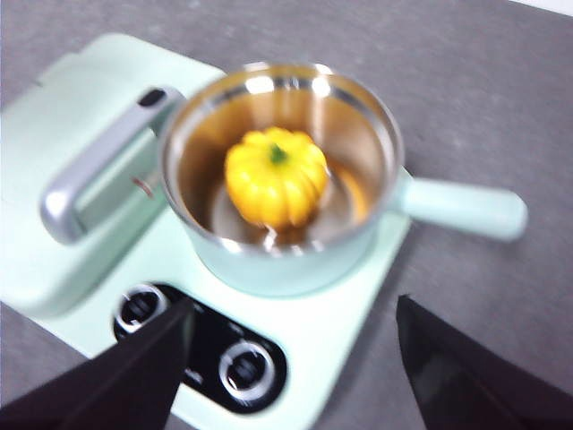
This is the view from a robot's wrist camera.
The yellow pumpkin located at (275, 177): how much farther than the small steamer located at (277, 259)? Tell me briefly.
6.0 cm, approximately.

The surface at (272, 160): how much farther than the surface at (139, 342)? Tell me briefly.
20.3 cm, approximately.

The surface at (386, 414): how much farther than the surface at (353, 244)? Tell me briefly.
5.9 cm, approximately.

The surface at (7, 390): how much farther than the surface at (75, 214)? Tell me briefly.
4.4 cm, approximately.

